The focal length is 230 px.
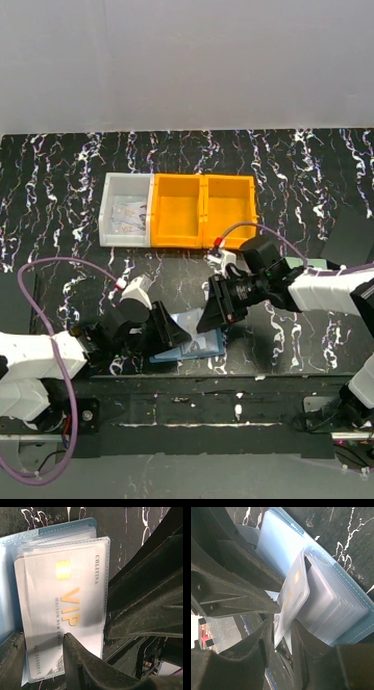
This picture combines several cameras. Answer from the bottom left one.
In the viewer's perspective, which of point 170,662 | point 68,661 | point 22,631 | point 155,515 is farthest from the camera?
point 170,662

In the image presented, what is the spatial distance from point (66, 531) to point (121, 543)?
0.352 ft

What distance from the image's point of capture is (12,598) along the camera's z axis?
12.3 centimetres

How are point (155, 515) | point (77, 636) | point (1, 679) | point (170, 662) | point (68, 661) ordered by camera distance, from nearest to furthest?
point (1, 679) → point (68, 661) → point (77, 636) → point (155, 515) → point (170, 662)

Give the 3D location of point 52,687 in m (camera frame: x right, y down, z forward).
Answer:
(-0.035, 0.079, 0.193)

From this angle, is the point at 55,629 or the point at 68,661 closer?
the point at 68,661

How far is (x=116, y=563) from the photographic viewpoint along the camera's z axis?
9.64 inches

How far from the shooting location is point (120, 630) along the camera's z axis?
0.460 feet

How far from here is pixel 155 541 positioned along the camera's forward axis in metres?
0.149

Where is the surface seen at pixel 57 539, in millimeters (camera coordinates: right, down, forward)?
(-20, -36, 136)

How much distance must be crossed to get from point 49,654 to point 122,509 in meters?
0.159

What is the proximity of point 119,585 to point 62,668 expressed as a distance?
0.071 meters

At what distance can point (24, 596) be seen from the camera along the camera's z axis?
4.95 inches

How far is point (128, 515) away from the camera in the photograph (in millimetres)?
245

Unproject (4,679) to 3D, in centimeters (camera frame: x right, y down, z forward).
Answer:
(-3.1, 3.0, 7.7)

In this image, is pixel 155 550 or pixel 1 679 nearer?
pixel 1 679

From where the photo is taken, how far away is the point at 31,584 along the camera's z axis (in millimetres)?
126

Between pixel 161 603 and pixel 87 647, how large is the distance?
62 millimetres

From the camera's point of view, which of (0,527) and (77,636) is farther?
(77,636)

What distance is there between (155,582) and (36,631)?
85mm

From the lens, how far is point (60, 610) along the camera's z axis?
5.58 inches

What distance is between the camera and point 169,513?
152mm

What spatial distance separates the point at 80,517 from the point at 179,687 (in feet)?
0.533
